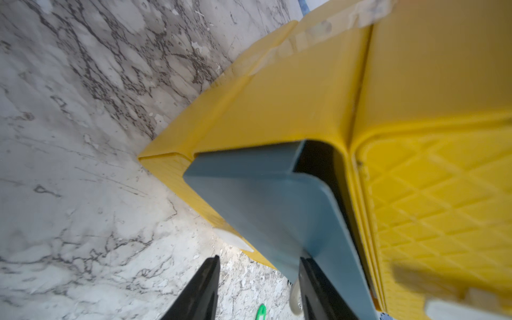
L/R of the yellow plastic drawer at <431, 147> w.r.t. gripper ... right
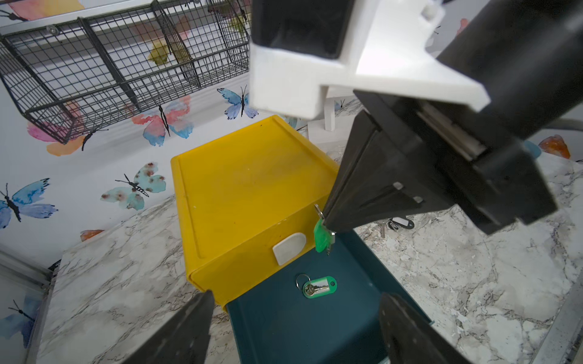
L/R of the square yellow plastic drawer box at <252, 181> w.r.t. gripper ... left
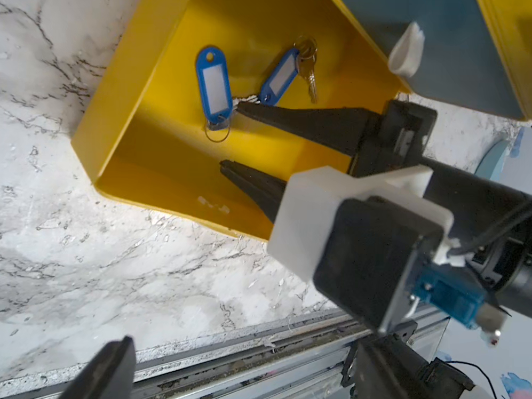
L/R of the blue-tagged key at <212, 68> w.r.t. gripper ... left
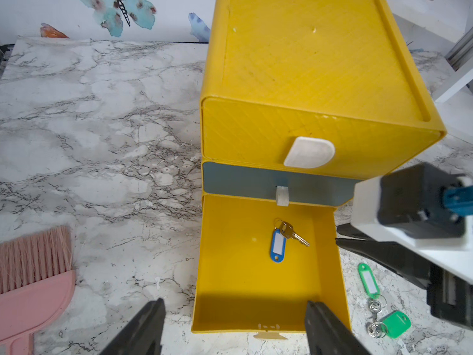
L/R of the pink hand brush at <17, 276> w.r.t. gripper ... left
